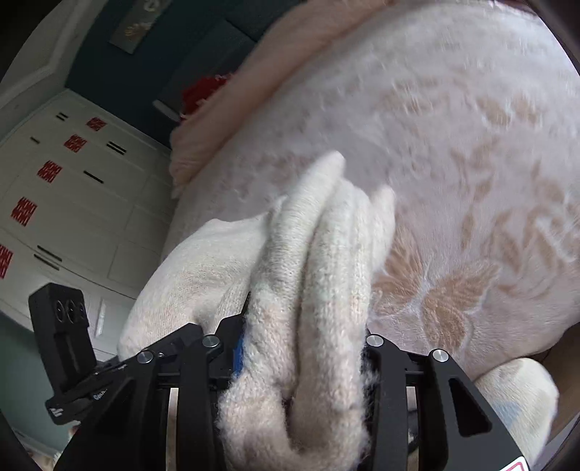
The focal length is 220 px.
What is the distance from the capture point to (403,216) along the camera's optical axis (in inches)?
8.79

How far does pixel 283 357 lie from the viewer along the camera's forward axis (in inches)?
3.30

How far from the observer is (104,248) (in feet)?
3.69

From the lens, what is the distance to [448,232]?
17.9 centimetres

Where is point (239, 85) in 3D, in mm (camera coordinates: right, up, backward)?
(-237, 730, -830)

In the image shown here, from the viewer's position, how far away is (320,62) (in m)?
0.66

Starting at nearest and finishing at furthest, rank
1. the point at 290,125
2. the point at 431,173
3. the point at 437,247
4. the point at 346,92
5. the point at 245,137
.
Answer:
the point at 437,247 → the point at 431,173 → the point at 346,92 → the point at 290,125 → the point at 245,137

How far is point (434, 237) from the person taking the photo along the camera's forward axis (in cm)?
18.9

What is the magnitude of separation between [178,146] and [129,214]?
71.7 centimetres

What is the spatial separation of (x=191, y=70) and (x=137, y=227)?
4.419 feet

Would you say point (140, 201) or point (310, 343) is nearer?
point (310, 343)

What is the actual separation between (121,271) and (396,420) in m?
1.62

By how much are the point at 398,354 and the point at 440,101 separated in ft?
1.18

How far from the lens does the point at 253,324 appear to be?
3.64 inches

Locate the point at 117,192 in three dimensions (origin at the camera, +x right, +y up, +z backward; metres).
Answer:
(-1.369, 0.400, -1.353)

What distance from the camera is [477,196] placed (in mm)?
165

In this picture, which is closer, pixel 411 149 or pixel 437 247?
pixel 437 247
